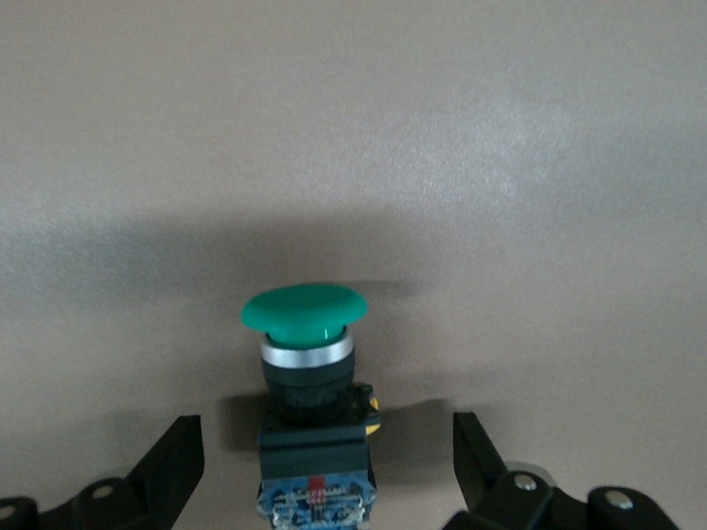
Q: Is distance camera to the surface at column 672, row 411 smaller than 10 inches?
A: Yes
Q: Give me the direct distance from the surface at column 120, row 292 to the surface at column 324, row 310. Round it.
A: ~3 inches
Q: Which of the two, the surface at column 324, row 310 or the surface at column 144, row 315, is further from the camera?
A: The surface at column 144, row 315
